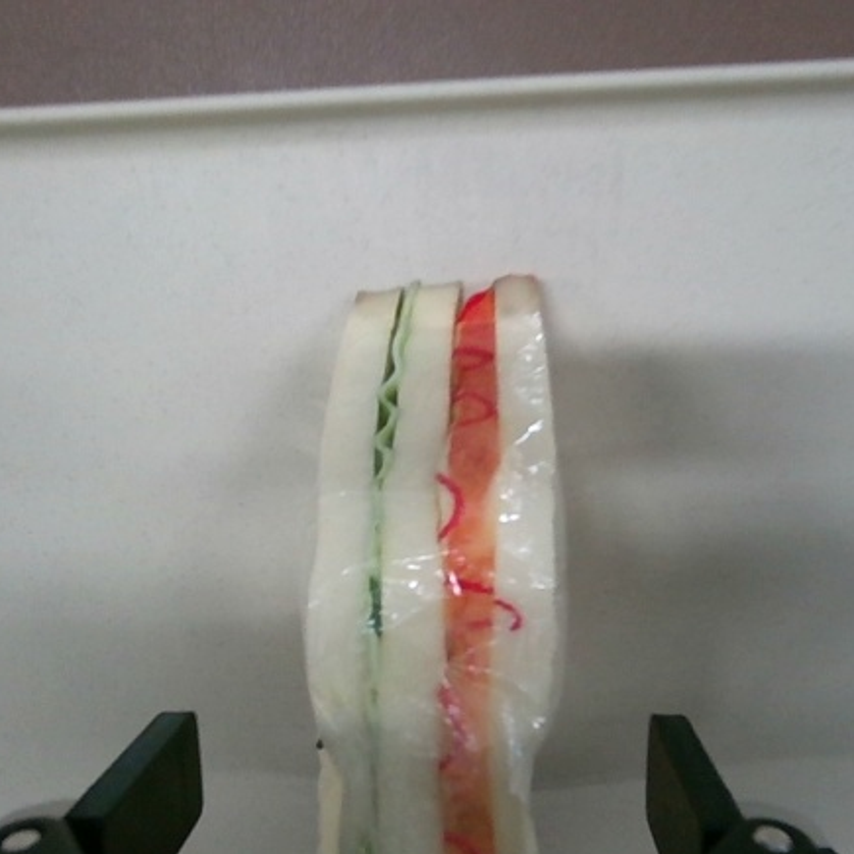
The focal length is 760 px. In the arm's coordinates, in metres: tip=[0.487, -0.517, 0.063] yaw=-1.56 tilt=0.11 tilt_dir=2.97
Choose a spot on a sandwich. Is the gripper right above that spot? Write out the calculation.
Sandwich: at (436, 589)
Where the gripper would land: (429, 725)
Error right in the picture ≈ 0.003 m
Error up in the picture ≈ 0.036 m
Picture right, in the arm's axes = (cos(yaw), sin(yaw)) = (cos(-1.56), sin(-1.56)) = (0.011, -1.000)
Picture up, in the arm's axes = (-sin(yaw), cos(yaw)) = (1.000, 0.011)
Move = error right × picture right + error up × picture up = 0.003 × (0.011, -1.000) + 0.036 × (1.000, 0.011) = (0.036, -0.003) m
New position = tip + move = (0.487, -0.517) + (0.036, -0.003) = (0.523, -0.520) m
Length of the move = √(0.036² + (-0.003)²) = 0.036 m
Lined up (within 0.02 m)? 0.036 ≥ 0.02, so no
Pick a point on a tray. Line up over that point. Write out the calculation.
Tray: at (835, 391)
Where the gripper would land: (429, 725)
Error right in the picture ≈ 0.103 m
Error up in the picture ≈ 0.063 m
Picture right, in the arm's axes = (cos(yaw), sin(yaw)) = (cos(-1.56), sin(-1.56)) = (0.011, -1.000)
Picture up, in the arm's axes = (-sin(yaw), cos(yaw)) = (1.000, 0.011)
Move = error right × picture right + error up × picture up = 0.103 × (0.011, -1.000) + 0.063 × (1.000, 0.011) = (0.064, -0.102) m
New position = tip + move = (0.487, -0.517) + (0.064, -0.102) = (0.551, -0.619) m
Length of the move = √(0.064² + (-0.102)²) = 0.120 m
Already lined up (within 0.02 m)? 0.120 ≥ 0.02, so no
